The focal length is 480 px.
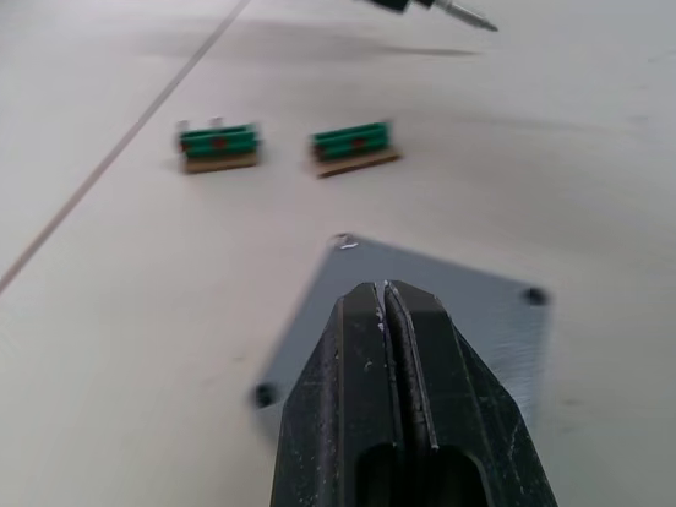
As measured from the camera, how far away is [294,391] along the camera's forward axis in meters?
0.07

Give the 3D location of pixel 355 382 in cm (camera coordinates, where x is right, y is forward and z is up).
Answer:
(0.2, 6.4, -1.7)

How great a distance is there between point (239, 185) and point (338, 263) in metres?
0.13

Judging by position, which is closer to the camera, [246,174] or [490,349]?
[490,349]

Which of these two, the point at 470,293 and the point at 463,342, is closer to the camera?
the point at 463,342

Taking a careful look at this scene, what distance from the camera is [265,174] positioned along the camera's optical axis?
0.936ft

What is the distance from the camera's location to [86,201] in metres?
0.28

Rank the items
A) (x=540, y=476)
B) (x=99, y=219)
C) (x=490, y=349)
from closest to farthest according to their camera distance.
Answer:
(x=540, y=476)
(x=490, y=349)
(x=99, y=219)

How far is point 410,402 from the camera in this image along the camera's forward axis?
0.06 metres

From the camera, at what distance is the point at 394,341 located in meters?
0.07

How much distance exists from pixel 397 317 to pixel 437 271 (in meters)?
0.09

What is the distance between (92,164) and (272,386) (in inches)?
8.71

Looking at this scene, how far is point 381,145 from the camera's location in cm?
28.6

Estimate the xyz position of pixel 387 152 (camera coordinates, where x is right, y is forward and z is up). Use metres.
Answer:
(0.029, 0.287, 0.059)

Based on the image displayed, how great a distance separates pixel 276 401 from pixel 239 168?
17.9 cm

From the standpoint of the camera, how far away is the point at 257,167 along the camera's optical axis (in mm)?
289

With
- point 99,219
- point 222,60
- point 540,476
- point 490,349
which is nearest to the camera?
point 540,476

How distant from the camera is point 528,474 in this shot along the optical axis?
0.189 feet

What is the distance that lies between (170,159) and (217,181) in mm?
38

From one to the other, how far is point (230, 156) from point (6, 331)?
0.14 metres

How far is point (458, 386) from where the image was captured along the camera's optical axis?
6.4 centimetres

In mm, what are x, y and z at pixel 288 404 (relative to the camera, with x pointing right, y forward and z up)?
(-7, 66, -21)

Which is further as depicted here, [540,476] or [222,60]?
[222,60]
